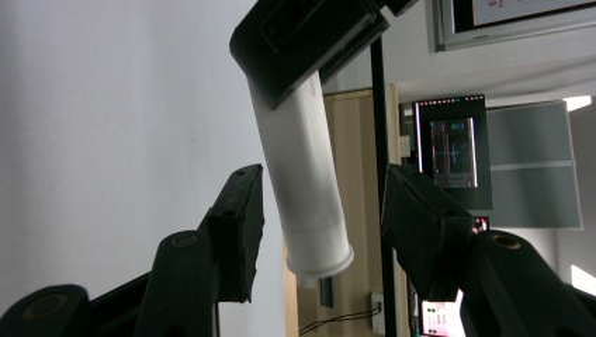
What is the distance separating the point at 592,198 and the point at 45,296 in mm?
2773

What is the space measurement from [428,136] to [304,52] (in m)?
1.768

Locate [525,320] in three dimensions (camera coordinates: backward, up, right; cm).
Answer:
(-4.7, -2.3, 3.5)

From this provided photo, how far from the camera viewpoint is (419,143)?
5.588 ft

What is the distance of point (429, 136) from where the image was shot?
1.686 meters

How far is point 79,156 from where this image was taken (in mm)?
163

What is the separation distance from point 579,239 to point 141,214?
3244mm

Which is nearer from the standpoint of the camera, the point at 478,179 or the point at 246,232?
the point at 246,232

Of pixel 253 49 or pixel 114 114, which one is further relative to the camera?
pixel 114 114

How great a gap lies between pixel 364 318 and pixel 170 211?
4.393 ft

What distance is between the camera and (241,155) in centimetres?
32.2

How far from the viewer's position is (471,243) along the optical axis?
2.67 inches

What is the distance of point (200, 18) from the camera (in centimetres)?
26.8

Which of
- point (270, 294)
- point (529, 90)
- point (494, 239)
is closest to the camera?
point (494, 239)

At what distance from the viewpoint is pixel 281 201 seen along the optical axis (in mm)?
101

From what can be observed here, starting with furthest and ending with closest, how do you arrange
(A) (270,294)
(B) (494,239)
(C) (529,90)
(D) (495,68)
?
(C) (529,90) → (D) (495,68) → (A) (270,294) → (B) (494,239)

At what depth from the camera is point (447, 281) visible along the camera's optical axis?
72 millimetres

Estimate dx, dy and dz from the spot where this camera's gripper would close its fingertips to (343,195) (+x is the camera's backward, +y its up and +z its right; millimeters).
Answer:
(-1297, -121, 204)

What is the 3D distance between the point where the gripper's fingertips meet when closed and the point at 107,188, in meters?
0.137

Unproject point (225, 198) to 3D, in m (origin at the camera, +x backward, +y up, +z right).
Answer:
(-0.078, -0.008, -0.018)

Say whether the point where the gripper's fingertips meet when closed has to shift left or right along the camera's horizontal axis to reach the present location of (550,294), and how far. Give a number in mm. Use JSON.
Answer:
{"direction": "right", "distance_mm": 34}

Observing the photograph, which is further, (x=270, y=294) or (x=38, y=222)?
(x=270, y=294)

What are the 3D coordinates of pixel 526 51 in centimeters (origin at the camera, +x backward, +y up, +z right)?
(-121.2, 46.9, 91.5)

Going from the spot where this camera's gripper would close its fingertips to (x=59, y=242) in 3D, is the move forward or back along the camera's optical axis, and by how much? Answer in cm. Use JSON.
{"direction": "forward", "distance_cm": 3.9}

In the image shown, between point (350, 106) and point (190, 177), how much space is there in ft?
4.071

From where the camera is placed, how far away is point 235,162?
0.311 meters

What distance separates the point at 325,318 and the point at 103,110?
4.746 ft
